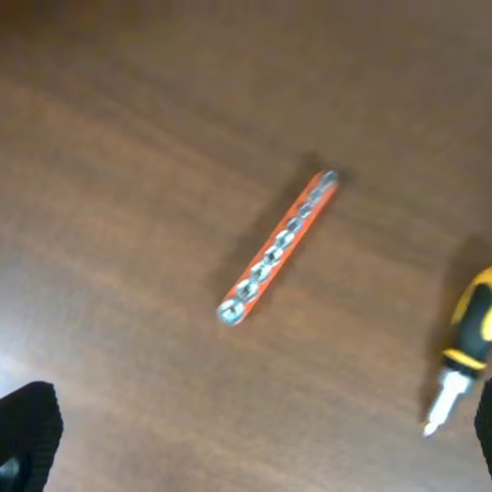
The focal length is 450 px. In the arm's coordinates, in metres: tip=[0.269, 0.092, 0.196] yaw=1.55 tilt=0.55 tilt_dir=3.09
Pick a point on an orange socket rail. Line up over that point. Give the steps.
Orange socket rail: at (245, 294)
Where the gripper would land: (262, 325)
Offset right in the picture ~ -0.011 m
Offset up in the picture ~ 0.021 m
Picture right, in the arm's axes = (cos(yaw), sin(yaw)) = (cos(1.55), sin(1.55)) = (0.021, 1.000)
Picture up, in the arm's axes = (-sin(yaw), cos(yaw)) = (-1.000, 0.021)
Move = offset right * picture right + offset up * picture up = -0.011 * (0.021, 1.000) + 0.021 * (-1.000, 0.021) = (-0.021, -0.011) m
Target = tip + move = (0.269, 0.092) + (-0.021, -0.011) = (0.248, 0.081) m
Distance to move = sqrt((-0.021)**2 + (-0.011)**2) = 0.024 m
Lined up before the move (within 0.02 m)? 0.024 >= 0.02, so no
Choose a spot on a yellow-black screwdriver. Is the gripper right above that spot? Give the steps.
Yellow-black screwdriver: at (487, 302)
Where the gripper would land: (262, 325)
Offset right in the picture ~ 0.142 m
Offset up in the picture ~ 0.018 m
Picture right, in the arm's axes = (cos(yaw), sin(yaw)) = (cos(1.55), sin(1.55)) = (0.021, 1.000)
Picture up, in the arm's axes = (-sin(yaw), cos(yaw)) = (-1.000, 0.021)
Move = offset right * picture right + offset up * picture up = 0.142 * (0.021, 1.000) + 0.018 * (-1.000, 0.021) = (-0.015, 0.142) m
Target = tip + move = (0.269, 0.092) + (-0.015, 0.142) = (0.254, 0.234) m
Distance to move = sqrt((-0.015)**2 + 0.142**2) = 0.143 m
Lined up (within 0.02 m)? 0.143 >= 0.02, so no
